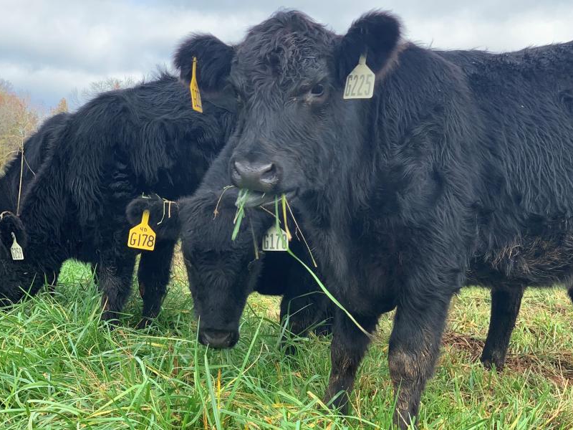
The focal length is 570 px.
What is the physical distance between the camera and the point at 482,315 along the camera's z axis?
6.26 meters

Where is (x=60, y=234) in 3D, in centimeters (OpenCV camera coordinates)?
(-220, 19, 554)

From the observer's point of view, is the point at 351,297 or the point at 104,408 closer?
the point at 104,408

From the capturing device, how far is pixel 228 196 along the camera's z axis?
3875 millimetres

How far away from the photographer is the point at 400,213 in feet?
10.5

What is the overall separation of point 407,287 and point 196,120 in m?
3.09

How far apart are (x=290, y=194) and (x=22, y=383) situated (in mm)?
1864

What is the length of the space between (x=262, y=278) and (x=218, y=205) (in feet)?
4.21

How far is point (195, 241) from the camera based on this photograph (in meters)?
3.82

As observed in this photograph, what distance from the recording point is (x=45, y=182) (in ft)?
18.2

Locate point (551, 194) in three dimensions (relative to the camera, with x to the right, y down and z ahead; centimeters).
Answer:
(170, -13, 365)

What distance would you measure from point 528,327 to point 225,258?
360 cm

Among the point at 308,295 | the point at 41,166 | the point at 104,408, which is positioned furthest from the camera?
the point at 41,166

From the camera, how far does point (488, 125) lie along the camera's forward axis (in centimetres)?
362

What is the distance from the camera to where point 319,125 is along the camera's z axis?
3.17 metres

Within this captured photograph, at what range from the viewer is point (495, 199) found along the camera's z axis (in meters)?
3.54

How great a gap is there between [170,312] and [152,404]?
2.68m

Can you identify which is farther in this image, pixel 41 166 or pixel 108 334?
pixel 41 166

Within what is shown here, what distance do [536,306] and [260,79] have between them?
500 cm

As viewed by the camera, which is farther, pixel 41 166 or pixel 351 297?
pixel 41 166

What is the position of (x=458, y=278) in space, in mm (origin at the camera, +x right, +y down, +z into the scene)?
(984, 364, 3265)

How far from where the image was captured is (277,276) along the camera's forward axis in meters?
4.92

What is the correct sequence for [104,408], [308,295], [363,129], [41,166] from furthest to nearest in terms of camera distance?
1. [41,166]
2. [308,295]
3. [363,129]
4. [104,408]
